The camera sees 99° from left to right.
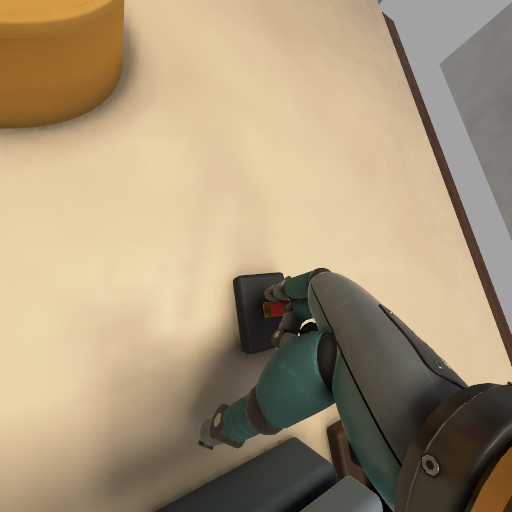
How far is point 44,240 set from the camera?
0.179 metres

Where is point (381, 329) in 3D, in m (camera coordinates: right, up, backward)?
(0.047, -0.028, -0.082)

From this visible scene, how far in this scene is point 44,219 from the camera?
0.598 feet

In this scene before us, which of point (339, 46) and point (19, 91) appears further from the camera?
point (339, 46)

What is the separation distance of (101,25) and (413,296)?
53.3cm

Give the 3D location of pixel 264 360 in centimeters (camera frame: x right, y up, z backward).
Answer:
(0.9, -11.4, -23.9)

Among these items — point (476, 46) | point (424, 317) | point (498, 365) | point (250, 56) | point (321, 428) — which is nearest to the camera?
point (321, 428)

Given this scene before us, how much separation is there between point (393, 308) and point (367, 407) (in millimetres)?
361

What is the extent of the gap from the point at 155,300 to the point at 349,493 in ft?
0.686

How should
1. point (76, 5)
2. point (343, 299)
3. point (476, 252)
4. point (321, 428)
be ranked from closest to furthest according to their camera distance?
point (343, 299)
point (76, 5)
point (321, 428)
point (476, 252)

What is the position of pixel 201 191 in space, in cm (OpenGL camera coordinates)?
(-6.4, 7.5, -25.6)

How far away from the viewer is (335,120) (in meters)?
0.431

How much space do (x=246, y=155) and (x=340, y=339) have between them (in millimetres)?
279

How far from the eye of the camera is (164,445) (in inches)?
7.11

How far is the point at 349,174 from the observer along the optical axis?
406 mm

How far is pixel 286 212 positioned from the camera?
309 millimetres

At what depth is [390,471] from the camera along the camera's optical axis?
5.6 centimetres

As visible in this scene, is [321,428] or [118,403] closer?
[118,403]

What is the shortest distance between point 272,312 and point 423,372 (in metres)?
0.158

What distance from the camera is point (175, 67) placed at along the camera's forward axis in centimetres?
28.4

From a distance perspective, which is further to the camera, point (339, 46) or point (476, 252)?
point (476, 252)

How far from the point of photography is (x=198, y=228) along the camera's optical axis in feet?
0.796

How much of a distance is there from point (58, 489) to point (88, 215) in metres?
0.202
